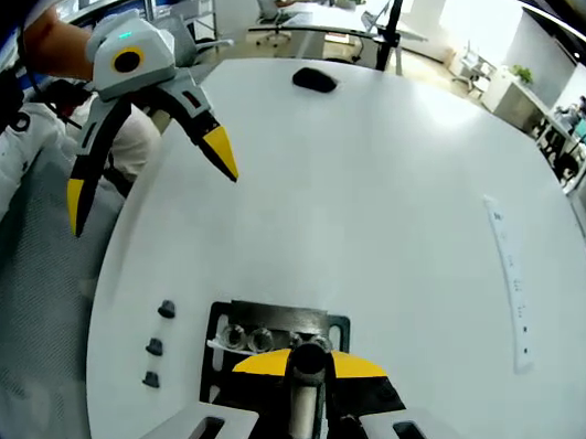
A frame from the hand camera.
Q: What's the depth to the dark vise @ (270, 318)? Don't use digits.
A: one hundred sixty-nine millimetres
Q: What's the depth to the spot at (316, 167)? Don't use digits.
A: three hundred fifteen millimetres
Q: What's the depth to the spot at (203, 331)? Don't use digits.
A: two hundred millimetres
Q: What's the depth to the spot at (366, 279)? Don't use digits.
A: two hundred thirty-five millimetres
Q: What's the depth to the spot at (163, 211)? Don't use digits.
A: two hundred seventy millimetres
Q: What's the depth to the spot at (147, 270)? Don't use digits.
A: two hundred twenty-eight millimetres
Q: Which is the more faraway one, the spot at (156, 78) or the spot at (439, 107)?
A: the spot at (439, 107)
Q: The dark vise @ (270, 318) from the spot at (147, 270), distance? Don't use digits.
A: one hundred sixty-four millimetres
